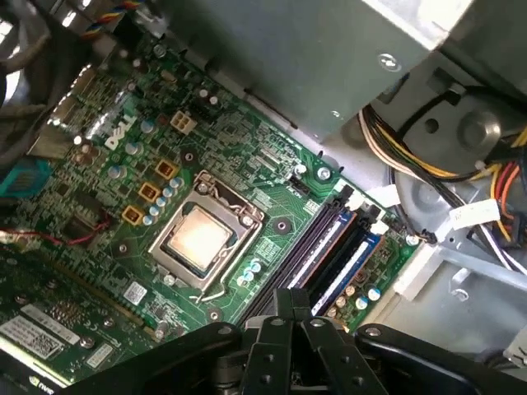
Judging by the image, how wide do you think the processor socket at pixel (x=215, y=225) is?
Options: 50 millimetres | 31 millimetres
50 millimetres
